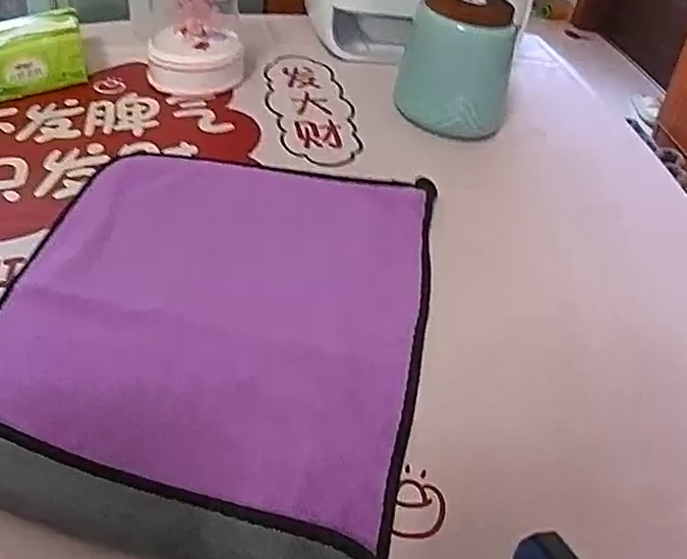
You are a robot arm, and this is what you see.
Camera distance of point (x=127, y=275)? Use a full sentence.
Measured from the camera, point (x=127, y=275) is 42.2 centimeters away.
How far away does point (x=222, y=554) sit from the point where this was shot? Use a full sentence.
From the lens, point (x=222, y=554) is about 28.7 centimeters away.
depth of point (x=442, y=59)
Use a full sentence.
Judging by eye, point (x=442, y=59) is 55.5 centimeters from the camera.
How far into the scene is point (x=81, y=375), counting from the camera? Use a full sentence.
Point (x=81, y=375) sits 35.8 centimeters from the camera.
whats closer to the camera point (x=393, y=276) or point (x=643, y=255)
Use a full sentence.
Out of point (x=393, y=276) and point (x=643, y=255), closest to the camera is point (x=393, y=276).
please estimate depth for point (x=196, y=218)
Use a full sentence.
Looking through the camera, point (x=196, y=218) is about 47.2 centimeters away.
